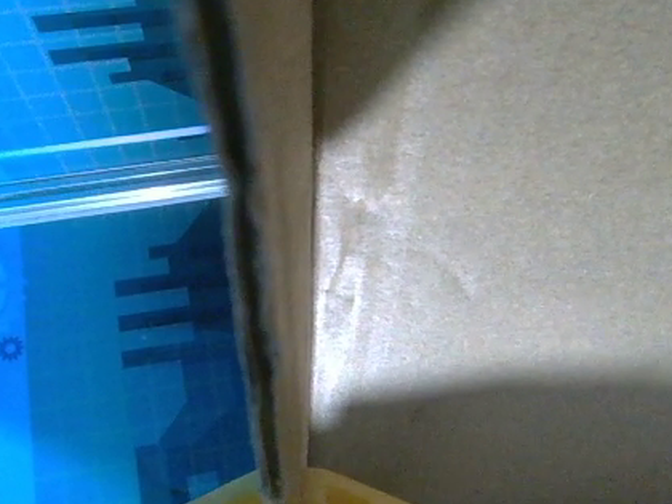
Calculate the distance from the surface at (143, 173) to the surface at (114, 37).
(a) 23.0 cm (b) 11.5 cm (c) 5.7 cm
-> (a) 23.0 cm
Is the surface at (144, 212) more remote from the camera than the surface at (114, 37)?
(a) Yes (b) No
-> (a) Yes
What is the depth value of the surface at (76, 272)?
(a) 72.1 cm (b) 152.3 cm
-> (a) 72.1 cm
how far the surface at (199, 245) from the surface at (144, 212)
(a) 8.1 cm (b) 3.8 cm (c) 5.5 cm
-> (a) 8.1 cm
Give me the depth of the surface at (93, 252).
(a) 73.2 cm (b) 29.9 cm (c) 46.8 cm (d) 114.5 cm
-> (a) 73.2 cm
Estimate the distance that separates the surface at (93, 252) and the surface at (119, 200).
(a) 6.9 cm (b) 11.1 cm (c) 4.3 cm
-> (a) 6.9 cm
